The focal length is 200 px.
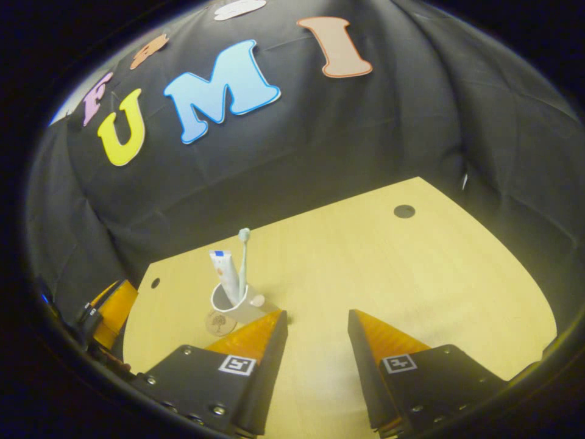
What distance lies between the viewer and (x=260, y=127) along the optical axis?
497mm

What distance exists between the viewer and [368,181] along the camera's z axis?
60.2 centimetres

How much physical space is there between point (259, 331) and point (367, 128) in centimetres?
60.1

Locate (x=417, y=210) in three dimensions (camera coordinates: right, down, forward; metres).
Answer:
(0.306, -0.033, 0.427)

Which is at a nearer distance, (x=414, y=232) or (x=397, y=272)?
(x=397, y=272)

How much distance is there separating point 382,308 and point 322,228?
285 mm

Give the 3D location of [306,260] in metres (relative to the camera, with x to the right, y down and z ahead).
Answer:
(0.029, 0.097, 0.420)

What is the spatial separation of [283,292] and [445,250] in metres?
0.330

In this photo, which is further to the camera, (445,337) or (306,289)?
(306,289)

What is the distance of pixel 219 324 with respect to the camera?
1.043ft

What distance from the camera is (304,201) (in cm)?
63.0

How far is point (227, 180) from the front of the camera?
595 mm

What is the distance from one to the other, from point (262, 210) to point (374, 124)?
46.2cm

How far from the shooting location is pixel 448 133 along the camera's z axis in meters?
0.447

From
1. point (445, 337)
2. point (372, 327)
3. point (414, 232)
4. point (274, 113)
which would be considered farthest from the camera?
point (274, 113)

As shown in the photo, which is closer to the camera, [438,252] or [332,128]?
[438,252]

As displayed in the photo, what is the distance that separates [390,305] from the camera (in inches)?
10.14

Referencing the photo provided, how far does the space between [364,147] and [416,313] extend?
512 millimetres

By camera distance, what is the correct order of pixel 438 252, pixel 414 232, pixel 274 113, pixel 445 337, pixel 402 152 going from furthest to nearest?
pixel 402 152 → pixel 274 113 → pixel 414 232 → pixel 438 252 → pixel 445 337

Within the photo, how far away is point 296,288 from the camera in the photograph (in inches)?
14.09

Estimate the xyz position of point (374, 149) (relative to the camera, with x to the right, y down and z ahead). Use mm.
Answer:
(241, -249, 541)

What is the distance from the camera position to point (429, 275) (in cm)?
27.0

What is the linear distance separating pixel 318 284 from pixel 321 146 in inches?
16.35
